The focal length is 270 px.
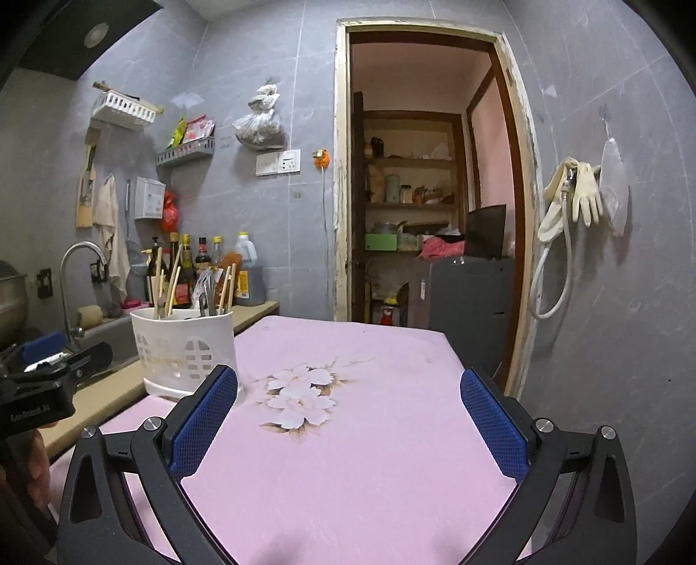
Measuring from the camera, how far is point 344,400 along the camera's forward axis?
0.35 meters

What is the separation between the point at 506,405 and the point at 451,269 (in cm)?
121.8

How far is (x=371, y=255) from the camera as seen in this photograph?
7.078 feet

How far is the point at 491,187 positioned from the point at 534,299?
1075 millimetres

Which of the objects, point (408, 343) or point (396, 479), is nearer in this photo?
point (396, 479)

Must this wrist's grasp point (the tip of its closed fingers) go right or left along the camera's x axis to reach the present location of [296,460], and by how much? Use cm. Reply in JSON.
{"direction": "left", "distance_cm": 5.0}

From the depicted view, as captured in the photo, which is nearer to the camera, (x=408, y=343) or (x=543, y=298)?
(x=408, y=343)

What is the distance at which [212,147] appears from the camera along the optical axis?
0.88m

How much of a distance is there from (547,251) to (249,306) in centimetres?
100.7

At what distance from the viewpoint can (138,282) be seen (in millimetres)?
808

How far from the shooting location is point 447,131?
6.247 feet

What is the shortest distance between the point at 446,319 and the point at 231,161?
1.19m

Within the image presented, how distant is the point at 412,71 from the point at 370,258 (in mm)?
1673

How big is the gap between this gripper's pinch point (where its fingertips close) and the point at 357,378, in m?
0.30

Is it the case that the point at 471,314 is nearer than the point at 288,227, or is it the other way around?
the point at 288,227

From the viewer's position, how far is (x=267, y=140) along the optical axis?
79.9cm

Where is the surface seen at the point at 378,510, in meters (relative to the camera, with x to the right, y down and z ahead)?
(0.028, 0.186, 0.168)

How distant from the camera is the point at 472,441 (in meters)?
0.24

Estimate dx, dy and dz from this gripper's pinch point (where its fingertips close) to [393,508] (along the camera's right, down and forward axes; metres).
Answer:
(0.040, 0.150, 0.040)

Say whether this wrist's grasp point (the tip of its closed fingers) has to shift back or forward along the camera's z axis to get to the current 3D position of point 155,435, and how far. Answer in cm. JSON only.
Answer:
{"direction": "back", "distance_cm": 7.3}

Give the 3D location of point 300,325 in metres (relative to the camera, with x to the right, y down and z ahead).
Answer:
(-0.113, 0.090, 0.665)

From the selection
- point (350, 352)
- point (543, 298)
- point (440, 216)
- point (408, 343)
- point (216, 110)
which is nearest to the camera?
point (350, 352)

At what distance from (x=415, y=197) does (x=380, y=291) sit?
32.85 inches

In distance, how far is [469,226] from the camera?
1.59 metres

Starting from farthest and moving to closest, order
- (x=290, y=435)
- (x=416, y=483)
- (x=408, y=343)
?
(x=408, y=343) > (x=290, y=435) > (x=416, y=483)

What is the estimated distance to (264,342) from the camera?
56.0cm

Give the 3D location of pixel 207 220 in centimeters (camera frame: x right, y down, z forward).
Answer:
(-55.3, -28.1, 94.6)
